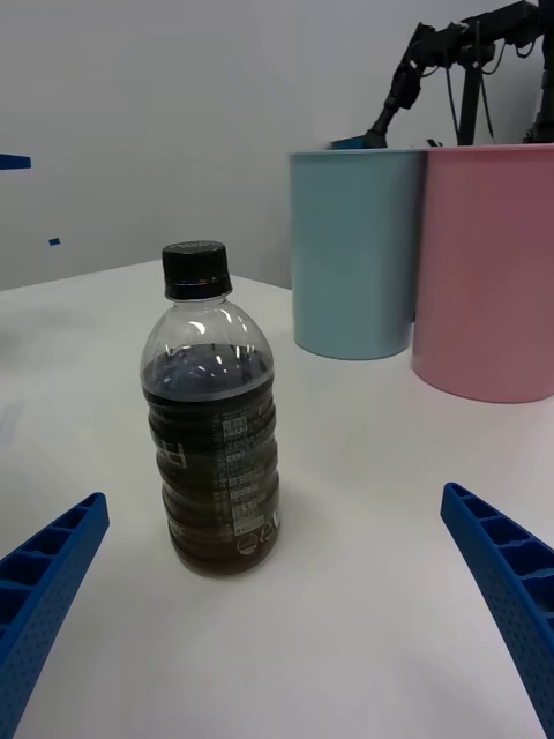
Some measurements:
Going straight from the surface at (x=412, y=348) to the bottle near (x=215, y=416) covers 35 centimeters.
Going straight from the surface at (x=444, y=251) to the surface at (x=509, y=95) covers 336 centimeters.
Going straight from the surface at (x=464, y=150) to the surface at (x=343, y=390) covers 24 centimeters.
